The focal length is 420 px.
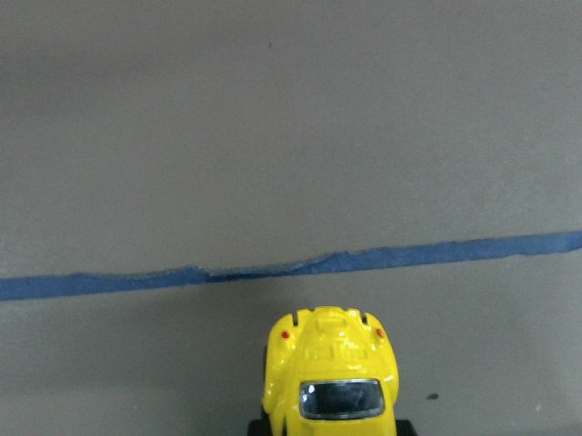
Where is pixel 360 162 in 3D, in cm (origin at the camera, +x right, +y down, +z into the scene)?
(3.1, -2.5, 19.1)

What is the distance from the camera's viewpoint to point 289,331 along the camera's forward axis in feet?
0.46

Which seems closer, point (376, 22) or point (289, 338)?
point (289, 338)

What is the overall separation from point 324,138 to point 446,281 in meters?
0.09

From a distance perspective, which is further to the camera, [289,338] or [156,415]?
[156,415]

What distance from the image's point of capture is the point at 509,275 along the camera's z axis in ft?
0.67

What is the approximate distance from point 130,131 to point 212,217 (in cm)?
5.1

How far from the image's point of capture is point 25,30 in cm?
17.1

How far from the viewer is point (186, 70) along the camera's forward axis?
0.589 feet

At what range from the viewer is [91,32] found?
0.570 feet

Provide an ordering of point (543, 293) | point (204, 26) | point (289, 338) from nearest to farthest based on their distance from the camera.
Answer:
1. point (289, 338)
2. point (204, 26)
3. point (543, 293)

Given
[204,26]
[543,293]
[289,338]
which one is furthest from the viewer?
[543,293]

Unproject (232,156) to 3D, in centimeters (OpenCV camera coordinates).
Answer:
(-2.6, -2.6, 18.5)

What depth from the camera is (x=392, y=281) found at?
0.20 m

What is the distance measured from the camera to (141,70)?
17.8cm

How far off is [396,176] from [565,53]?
9.8 cm

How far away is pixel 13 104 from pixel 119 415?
144 millimetres

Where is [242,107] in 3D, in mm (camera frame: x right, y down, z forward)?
(-22, -48, 183)

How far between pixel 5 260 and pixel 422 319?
0.19 meters

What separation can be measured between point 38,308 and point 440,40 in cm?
21.5

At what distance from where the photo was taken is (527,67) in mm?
194

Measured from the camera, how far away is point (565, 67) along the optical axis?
19.6 centimetres

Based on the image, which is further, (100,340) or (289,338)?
(100,340)
